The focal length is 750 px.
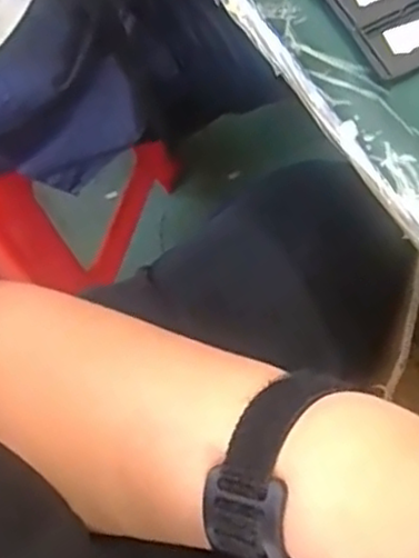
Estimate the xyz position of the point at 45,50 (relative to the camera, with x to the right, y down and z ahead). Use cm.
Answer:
(-13.3, -18.6, 61.1)

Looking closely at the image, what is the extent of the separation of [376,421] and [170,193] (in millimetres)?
1020

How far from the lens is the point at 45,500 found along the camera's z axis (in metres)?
0.296

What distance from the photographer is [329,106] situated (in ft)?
1.404

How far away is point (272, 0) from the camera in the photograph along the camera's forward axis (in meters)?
0.452

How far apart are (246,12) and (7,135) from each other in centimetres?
27.3

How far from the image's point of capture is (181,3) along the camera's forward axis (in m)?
0.621

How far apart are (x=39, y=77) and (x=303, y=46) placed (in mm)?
263

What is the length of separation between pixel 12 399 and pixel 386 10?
0.308 metres

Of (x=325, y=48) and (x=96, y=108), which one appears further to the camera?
(x=96, y=108)

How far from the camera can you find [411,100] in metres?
0.424

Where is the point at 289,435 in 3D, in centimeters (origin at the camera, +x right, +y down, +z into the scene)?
(2.8, 5.4, 26.1)

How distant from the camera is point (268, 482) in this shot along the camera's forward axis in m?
0.253

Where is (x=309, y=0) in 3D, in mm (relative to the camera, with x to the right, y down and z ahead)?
(61, -170, 447)

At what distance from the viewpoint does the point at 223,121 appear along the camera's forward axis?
121.5cm

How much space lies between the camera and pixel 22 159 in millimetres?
687

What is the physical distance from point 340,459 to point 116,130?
1.565 feet

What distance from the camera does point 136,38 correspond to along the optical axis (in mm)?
633
